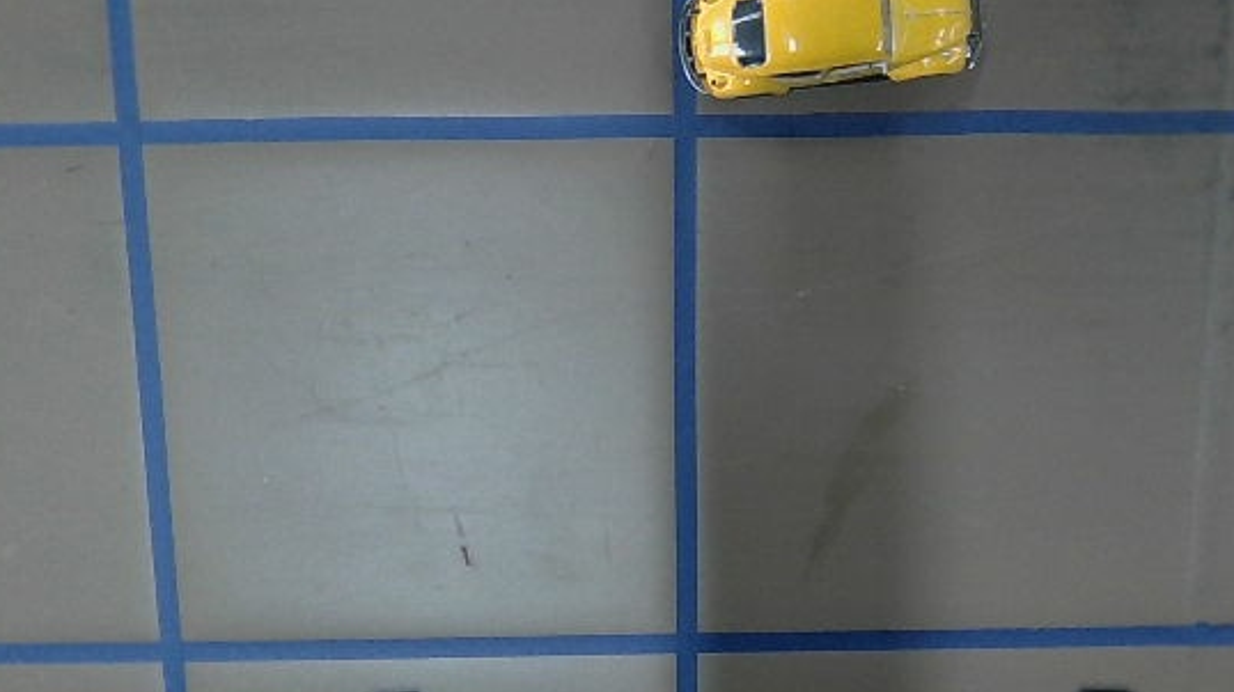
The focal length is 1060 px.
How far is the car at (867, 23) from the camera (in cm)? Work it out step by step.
True size ≈ 12.3 cm
Opposite edges: (680, 44), (979, 11)
Size in the image = sqrt((979 - 680)^2 + (44 - 11)^2) = 301 px
Depth = focal length * true size / size in the image = 1060 * 12.3 / 301 = 43.3 cm
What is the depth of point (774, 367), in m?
0.483
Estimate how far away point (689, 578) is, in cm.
49.8
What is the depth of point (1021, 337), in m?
0.482
